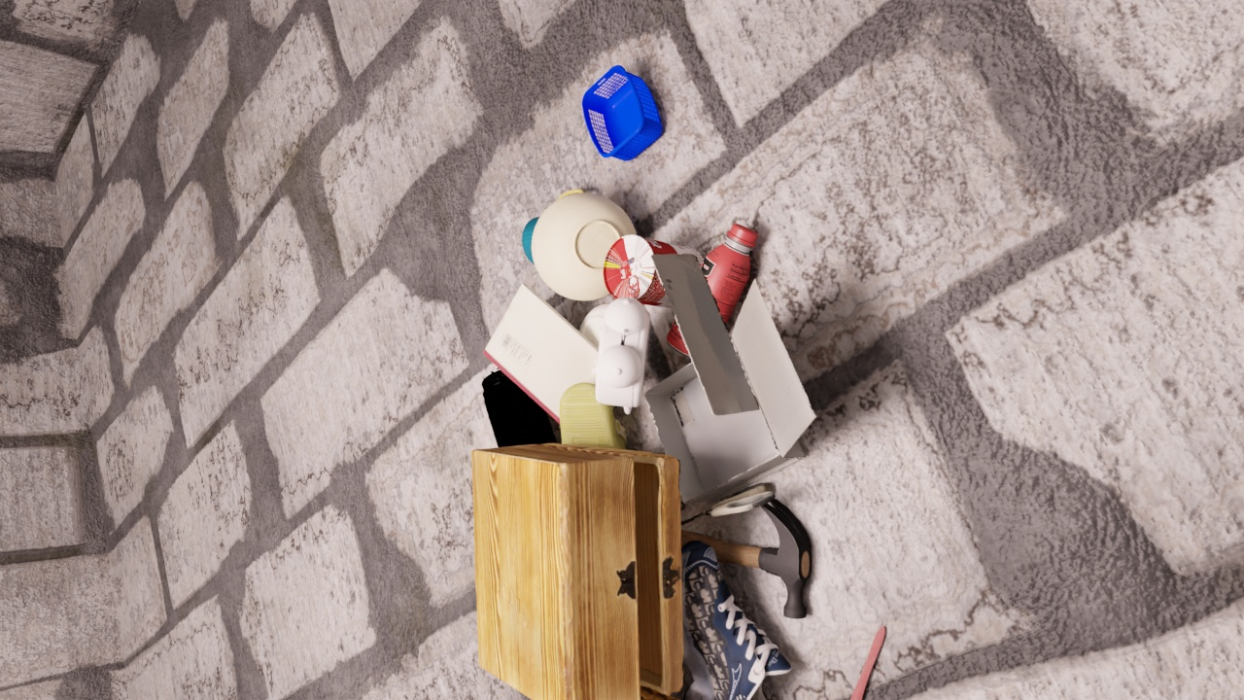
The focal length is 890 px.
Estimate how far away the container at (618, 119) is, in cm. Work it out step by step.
Edges: (601, 77), (639, 154)
True size ≈ 12.2 cm
Size in the image = √((639 - 601)² + (154 - 77)²) = 86 px
Depth = focal length · true size / size in the image = 890 · 12.2 / 86 = 126.3 cm
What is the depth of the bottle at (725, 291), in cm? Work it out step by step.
Edges: (748, 227), (685, 355)
True size ≈ 18.1 cm
Size in the image = √((748 - 685)² + (355 - 227)²) = 143 px
Depth = focal length · true size / size in the image = 890 · 18.1 / 143 = 112.7 cm
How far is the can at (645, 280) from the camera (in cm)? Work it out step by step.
Edges: (622, 236), (697, 256)
True size ≈ 10.1 cm
Size in the image = √((697 - 622)² + (256 - 236)²) = 78 px
Depth = focal length · true size / size in the image = 890 · 10.1 / 78 = 115.2 cm
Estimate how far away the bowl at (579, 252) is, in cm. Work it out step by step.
Edges: (596, 193), (553, 292)
True size ≈ 14.6 cm
Size in the image = √((596 - 553)² + (292 - 193)²) = 108 px
Depth = focal length · true size / size in the image = 890 · 14.6 / 108 = 120.3 cm
